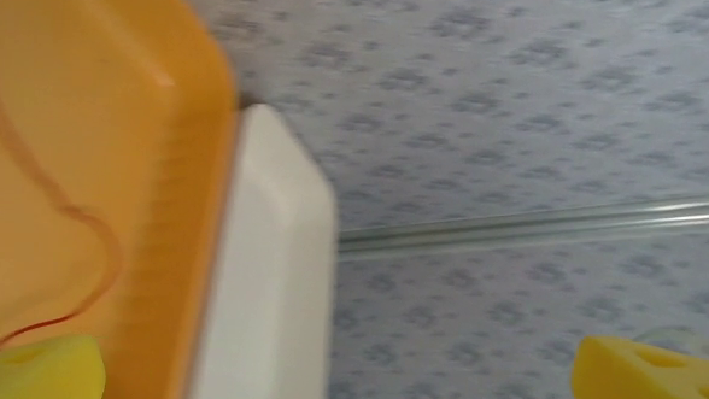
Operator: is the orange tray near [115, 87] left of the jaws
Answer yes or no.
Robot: Yes
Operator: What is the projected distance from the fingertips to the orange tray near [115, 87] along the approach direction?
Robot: 33.3 cm
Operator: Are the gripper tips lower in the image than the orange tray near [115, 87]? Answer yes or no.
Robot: Yes
